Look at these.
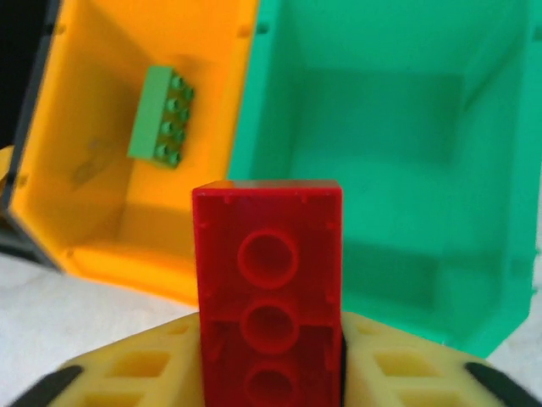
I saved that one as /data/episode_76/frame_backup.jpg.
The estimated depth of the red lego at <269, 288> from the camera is 6.8 cm.
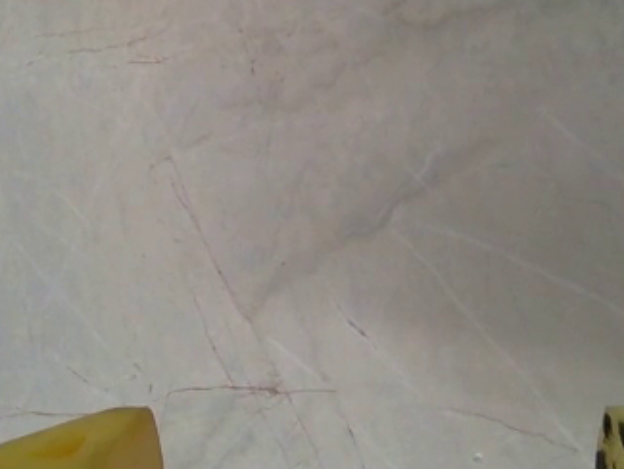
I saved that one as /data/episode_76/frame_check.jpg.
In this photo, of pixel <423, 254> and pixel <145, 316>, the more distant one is pixel <145, 316>.
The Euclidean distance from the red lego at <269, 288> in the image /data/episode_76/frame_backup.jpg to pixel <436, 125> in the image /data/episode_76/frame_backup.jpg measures 17.8 cm.
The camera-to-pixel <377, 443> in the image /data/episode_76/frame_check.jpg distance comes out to 15.4 cm.
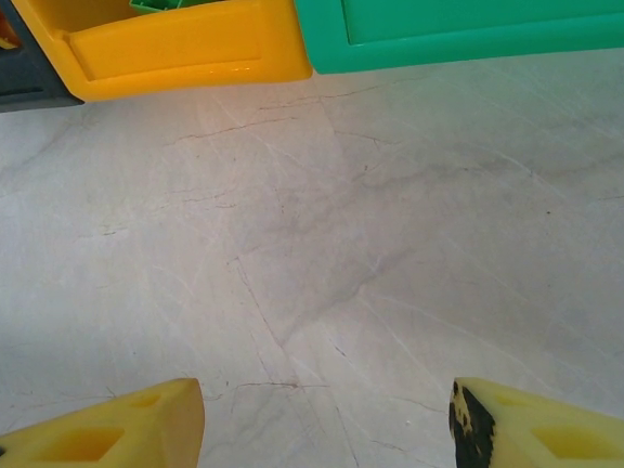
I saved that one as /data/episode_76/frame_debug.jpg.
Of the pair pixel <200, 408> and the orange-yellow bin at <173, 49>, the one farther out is the orange-yellow bin at <173, 49>.
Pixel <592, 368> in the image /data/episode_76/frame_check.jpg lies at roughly 13.7 cm from the camera.
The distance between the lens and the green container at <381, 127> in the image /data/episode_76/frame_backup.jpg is 20.8 cm.
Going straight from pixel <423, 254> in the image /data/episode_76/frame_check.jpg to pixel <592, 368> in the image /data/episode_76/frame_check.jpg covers 3.8 cm.
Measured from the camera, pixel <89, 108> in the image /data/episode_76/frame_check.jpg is 18.9 cm away.
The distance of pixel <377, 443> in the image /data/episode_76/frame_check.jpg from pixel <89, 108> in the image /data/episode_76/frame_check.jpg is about 10.5 cm.
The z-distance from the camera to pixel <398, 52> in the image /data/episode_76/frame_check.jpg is 15.4 cm.
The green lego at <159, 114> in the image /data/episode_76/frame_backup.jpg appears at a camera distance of 21.5 cm.
